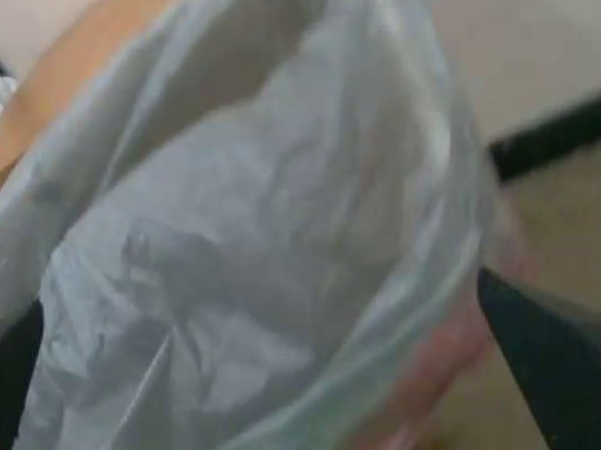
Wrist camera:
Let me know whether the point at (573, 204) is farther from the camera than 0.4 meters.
yes
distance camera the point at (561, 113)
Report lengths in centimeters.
72.6 centimeters
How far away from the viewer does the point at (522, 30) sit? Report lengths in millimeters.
681 millimeters
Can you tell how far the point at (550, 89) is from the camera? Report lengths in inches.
28.1 inches
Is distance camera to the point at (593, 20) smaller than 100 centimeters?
yes
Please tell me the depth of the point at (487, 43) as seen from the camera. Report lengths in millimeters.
693 millimeters
